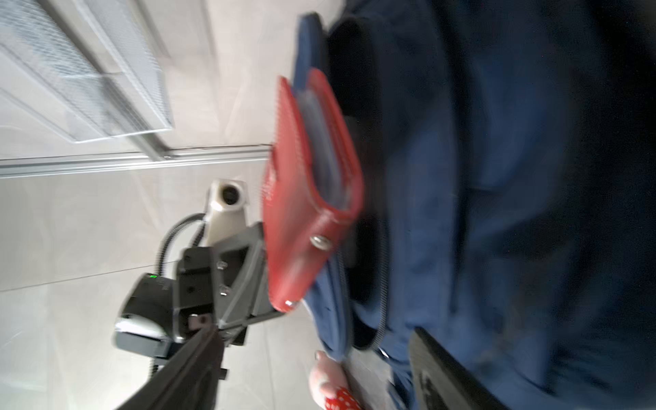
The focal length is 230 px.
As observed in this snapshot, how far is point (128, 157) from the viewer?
0.658 meters

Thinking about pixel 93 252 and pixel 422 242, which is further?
pixel 93 252

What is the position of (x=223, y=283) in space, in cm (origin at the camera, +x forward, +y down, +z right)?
(17.6, 5.6, -7.1)

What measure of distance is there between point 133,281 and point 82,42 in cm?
52.6

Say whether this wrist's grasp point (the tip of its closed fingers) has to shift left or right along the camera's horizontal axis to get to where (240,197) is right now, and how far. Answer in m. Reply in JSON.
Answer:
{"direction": "left", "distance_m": 0.078}

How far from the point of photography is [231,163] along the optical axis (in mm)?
739

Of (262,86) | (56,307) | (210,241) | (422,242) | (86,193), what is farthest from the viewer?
(86,193)

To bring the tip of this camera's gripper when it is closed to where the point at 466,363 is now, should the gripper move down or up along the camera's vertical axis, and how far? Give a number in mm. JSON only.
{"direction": "down", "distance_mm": 29}

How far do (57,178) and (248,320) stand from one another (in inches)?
31.42

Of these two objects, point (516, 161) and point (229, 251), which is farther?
point (229, 251)

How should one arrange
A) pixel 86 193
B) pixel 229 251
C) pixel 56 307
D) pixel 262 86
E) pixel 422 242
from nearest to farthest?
pixel 422 242 → pixel 229 251 → pixel 262 86 → pixel 56 307 → pixel 86 193

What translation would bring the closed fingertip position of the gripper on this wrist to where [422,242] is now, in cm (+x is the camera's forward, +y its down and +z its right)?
(2.8, -3.2, 5.7)

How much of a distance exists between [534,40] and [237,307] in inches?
7.95

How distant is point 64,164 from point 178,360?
86.0 cm

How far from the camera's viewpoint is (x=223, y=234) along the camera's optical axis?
0.226m

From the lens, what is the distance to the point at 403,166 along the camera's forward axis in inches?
4.68

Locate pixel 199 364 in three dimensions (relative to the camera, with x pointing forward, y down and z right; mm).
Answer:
(76, 50, -39)

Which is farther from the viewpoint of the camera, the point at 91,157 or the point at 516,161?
the point at 91,157

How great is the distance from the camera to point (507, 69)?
8.3 cm

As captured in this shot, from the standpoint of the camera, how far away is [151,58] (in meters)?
0.358

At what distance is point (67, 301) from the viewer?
1.877 feet

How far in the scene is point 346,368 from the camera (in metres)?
0.546

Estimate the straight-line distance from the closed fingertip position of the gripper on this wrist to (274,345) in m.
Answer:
0.669

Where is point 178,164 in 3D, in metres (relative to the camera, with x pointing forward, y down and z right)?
(0.700, -0.113, -0.418)

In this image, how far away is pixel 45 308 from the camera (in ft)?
1.832

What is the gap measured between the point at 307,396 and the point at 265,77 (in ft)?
2.563

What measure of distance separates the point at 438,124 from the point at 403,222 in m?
0.050
